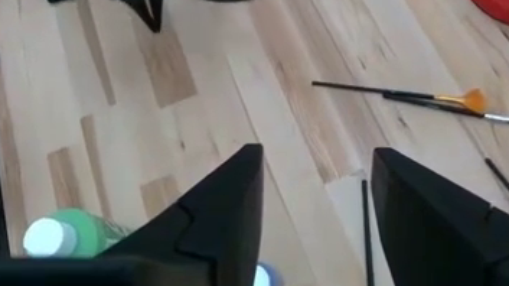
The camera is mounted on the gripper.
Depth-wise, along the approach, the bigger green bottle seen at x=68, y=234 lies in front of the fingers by 17 centimeters.
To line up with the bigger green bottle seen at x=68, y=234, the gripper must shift left.
